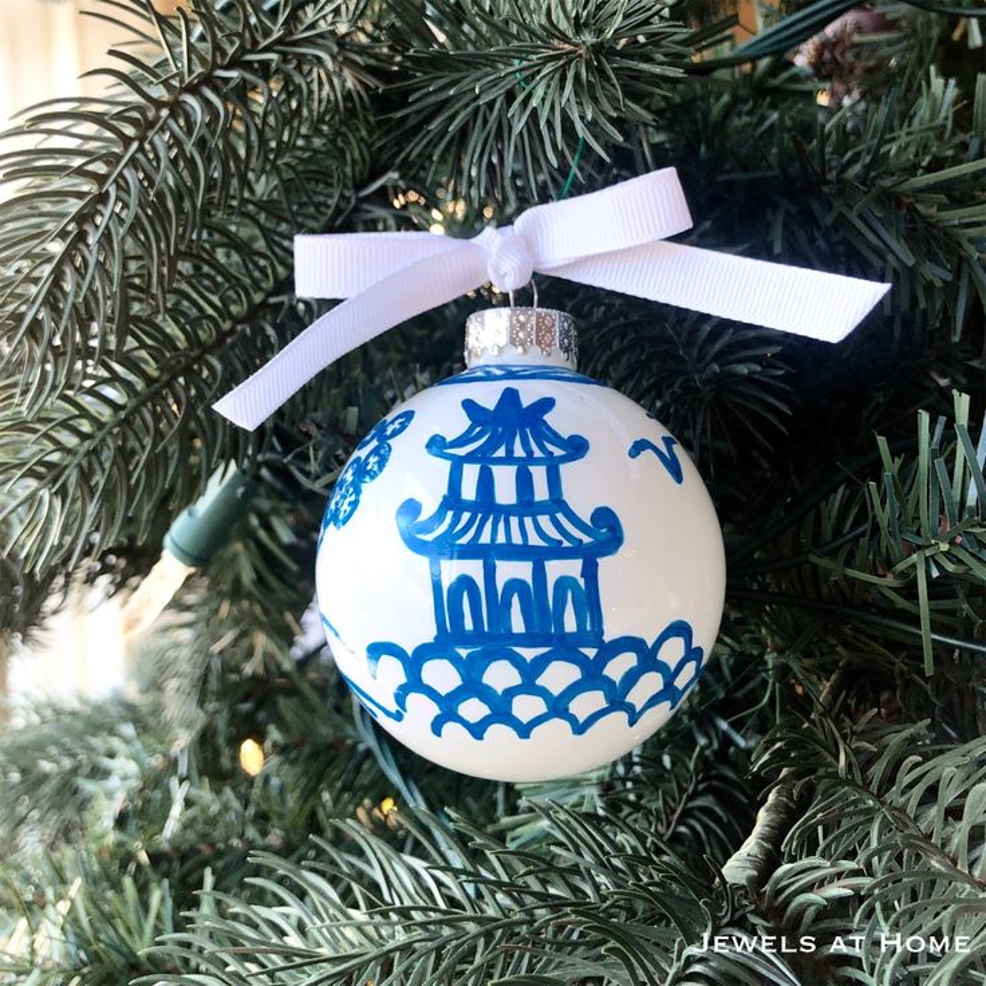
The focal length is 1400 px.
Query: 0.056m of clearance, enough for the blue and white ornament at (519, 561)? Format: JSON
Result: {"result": false}
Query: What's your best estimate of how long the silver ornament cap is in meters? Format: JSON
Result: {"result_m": 0.023}
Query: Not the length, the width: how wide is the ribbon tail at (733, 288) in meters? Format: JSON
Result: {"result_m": 0.012}
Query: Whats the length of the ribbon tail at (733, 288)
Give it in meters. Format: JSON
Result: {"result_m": 0.064}
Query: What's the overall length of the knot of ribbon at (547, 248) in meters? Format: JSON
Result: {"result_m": 0.135}
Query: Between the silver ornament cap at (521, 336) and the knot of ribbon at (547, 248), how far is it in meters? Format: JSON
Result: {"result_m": 0.019}
